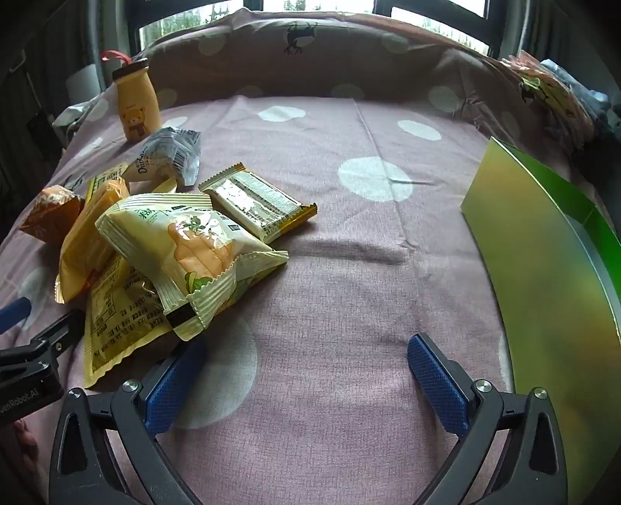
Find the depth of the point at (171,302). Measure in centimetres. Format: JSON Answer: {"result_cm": 7.7}
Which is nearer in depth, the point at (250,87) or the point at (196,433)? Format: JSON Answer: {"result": "point at (196,433)"}
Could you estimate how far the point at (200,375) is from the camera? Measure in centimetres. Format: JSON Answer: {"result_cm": 9.3}
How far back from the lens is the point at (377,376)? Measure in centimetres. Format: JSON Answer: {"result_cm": 9.6}
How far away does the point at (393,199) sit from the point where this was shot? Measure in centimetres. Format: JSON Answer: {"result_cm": 17.3}
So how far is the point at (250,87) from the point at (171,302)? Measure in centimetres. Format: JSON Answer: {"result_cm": 49.3}
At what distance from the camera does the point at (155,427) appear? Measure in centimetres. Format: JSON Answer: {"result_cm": 5.2}
